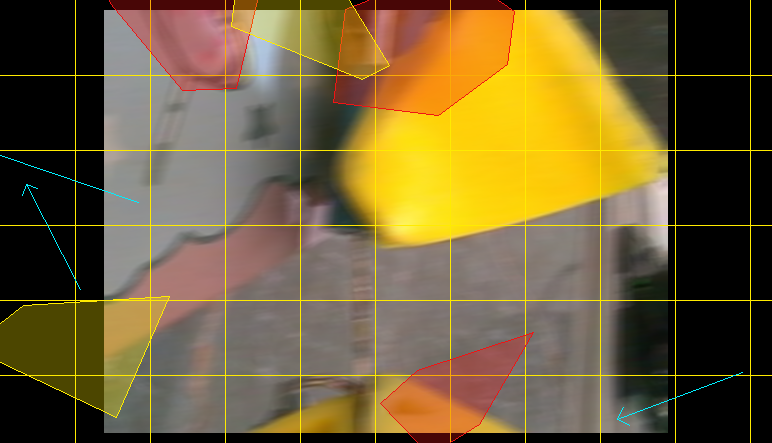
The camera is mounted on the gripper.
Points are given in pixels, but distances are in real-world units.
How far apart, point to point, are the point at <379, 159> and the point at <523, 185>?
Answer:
0.021 meters
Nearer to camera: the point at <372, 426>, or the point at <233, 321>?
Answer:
the point at <372, 426>
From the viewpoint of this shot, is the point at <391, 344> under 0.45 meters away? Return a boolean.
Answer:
true
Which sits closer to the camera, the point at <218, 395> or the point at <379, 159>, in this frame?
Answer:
the point at <379, 159>
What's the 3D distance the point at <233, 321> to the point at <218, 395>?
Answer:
0.027 meters
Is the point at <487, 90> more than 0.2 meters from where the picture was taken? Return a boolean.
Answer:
false
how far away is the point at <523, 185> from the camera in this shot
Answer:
0.085 meters
